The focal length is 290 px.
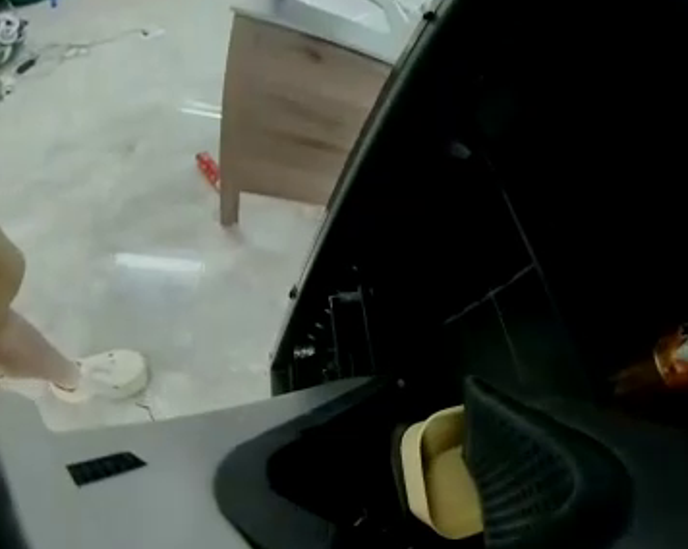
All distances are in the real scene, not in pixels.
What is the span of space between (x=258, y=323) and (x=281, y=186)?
1.638 ft

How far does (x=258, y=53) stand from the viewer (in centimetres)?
61.0

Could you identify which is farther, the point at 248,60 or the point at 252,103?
the point at 252,103

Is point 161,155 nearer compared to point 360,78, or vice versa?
point 360,78

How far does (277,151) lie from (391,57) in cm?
46.1

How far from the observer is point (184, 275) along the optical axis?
110.4cm

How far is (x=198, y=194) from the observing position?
4.268 feet

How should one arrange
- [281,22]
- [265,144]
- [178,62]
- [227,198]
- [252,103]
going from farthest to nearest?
[178,62], [227,198], [265,144], [252,103], [281,22]

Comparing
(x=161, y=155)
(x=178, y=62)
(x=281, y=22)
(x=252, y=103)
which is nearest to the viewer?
(x=281, y=22)

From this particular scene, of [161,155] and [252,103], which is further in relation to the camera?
[161,155]

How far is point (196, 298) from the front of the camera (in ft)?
3.513

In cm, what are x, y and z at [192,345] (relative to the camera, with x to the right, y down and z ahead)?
(-50.8, 23.8, 97.9)

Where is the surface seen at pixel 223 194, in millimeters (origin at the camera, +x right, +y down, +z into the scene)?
(-462, -286, 1085)

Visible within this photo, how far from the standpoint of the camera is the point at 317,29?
22.46 inches

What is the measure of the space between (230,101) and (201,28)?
2.203 meters

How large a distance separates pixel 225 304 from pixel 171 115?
1.186 m

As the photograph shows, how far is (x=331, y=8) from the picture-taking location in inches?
28.60

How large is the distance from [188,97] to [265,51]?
4.375ft

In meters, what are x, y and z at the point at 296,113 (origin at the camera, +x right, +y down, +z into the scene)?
(-0.153, -0.448, 0.771)

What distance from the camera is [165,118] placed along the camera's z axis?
4.754 feet

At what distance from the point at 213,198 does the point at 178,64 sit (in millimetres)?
1245

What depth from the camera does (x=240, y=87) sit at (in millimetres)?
698

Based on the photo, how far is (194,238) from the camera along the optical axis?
47.17 inches
